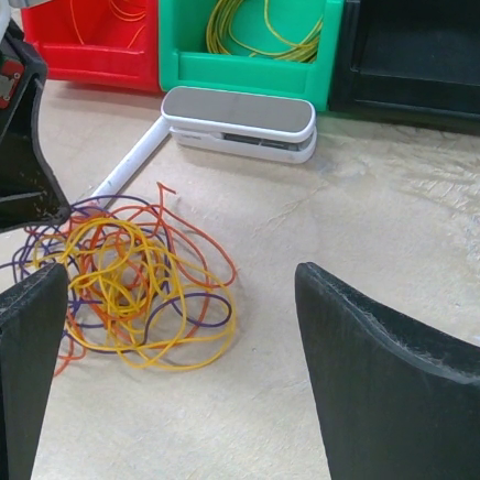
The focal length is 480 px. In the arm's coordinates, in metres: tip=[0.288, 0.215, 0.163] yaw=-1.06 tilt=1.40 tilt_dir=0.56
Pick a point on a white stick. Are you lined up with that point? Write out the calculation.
White stick: at (112, 185)
Going straight down, the gripper lands at: (250, 370)
Offset right in the picture ≈ -0.089 m
Offset up in the picture ≈ 0.131 m
Picture right, in the arm's axes = (cos(yaw), sin(yaw)) = (cos(-1.06), sin(-1.06)) = (0.489, -0.872)
Picture up, in the arm's axes = (-sin(yaw), cos(yaw)) = (0.872, 0.489)
Move = offset right * picture right + offset up * picture up = -0.089 * (0.489, -0.872) + 0.131 * (0.872, 0.489) = (0.071, 0.142) m
Goal = tip + move = (0.288, 0.215) + (0.071, 0.142) = (0.359, 0.357) m
Distance to move = sqrt(0.071^2 + 0.142^2) = 0.159 m
Lined up (within 0.02 m)? 0.159 >= 0.02, so no
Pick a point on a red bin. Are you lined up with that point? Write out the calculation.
Red bin: at (89, 31)
Going straight down, the gripper lands at: (250, 370)
Offset right in the picture ≈ -0.122 m
Offset up in the picture ≈ 0.296 m
Picture right, in the arm's axes = (cos(yaw), sin(yaw)) = (cos(-1.06), sin(-1.06)) = (0.489, -0.872)
Picture up, in the arm's axes = (-sin(yaw), cos(yaw)) = (0.872, 0.489)
Move = offset right * picture right + offset up * picture up = -0.122 * (0.489, -0.872) + 0.296 * (0.872, 0.489) = (0.198, 0.251) m
Goal = tip + move = (0.288, 0.215) + (0.198, 0.251) = (0.486, 0.466) m
Distance to move = sqrt(0.198^2 + 0.251^2) = 0.320 m
Lined up (within 0.02 m)? 0.320 >= 0.02, so no
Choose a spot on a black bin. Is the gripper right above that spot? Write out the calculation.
Black bin: at (462, 22)
Going straight down, the gripper lands at: (250, 370)
Offset right in the picture ≈ 0.172 m
Offset up in the picture ≈ 0.236 m
Picture right, in the arm's axes = (cos(yaw), sin(yaw)) = (cos(-1.06), sin(-1.06)) = (0.489, -0.872)
Picture up, in the arm's axes = (-sin(yaw), cos(yaw)) = (0.872, 0.489)
Move = offset right * picture right + offset up * picture up = 0.172 * (0.489, -0.872) + 0.236 * (0.872, 0.489) = (0.290, -0.035) m
Goal = tip + move = (0.288, 0.215) + (0.290, -0.035) = (0.578, 0.180) m
Distance to move = sqrt(0.290^2 + (-0.035)^2) = 0.292 m
Lined up (within 0.02 m)? 0.292 >= 0.02, so no
